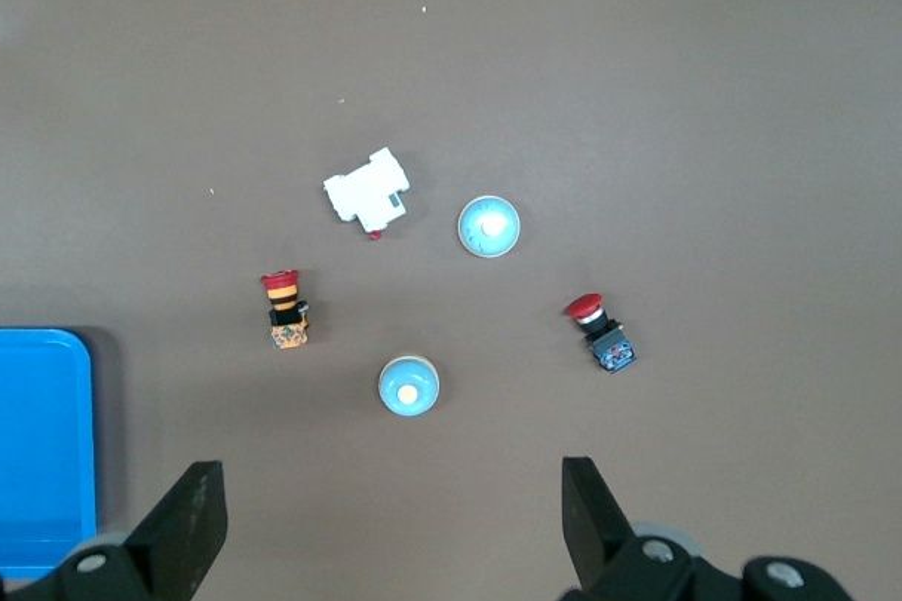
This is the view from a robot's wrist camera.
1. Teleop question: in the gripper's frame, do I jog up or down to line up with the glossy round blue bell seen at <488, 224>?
Up.
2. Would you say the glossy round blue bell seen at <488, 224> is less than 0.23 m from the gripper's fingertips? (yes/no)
No.
